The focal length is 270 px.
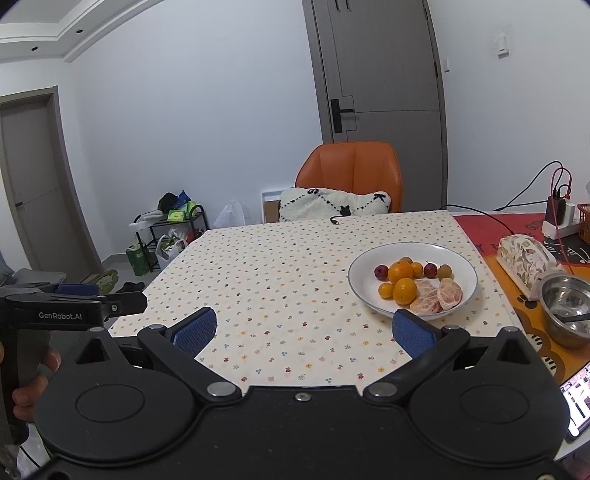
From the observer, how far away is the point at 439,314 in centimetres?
30.7

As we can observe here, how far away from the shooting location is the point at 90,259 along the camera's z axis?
2.203m

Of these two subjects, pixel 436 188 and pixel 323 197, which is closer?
pixel 323 197

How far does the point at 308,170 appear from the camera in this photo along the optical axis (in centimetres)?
116.7

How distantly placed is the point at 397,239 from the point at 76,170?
115.15 inches

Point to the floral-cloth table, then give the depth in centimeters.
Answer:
(280, 266), 54.7 centimeters

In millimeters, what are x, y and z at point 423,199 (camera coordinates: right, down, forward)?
(876, -321, 1859)

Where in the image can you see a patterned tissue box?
(526, 259)

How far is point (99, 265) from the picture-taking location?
2.249 meters

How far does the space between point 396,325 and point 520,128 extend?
3.874 feet

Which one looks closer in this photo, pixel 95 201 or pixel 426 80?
pixel 426 80

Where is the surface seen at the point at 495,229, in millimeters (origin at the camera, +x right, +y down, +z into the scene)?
(468, -35, 550)

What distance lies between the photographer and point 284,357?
332 mm

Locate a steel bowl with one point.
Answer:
(566, 307)

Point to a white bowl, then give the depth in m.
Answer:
(360, 275), 0.434 m

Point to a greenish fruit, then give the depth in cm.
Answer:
(444,271), 40.0 cm

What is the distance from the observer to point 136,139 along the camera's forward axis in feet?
6.209

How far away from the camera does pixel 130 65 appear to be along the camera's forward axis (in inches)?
63.05

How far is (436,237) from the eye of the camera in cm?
56.4

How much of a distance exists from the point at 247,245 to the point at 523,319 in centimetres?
59.4

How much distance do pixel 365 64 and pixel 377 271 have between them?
1.646m

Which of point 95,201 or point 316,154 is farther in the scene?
point 95,201
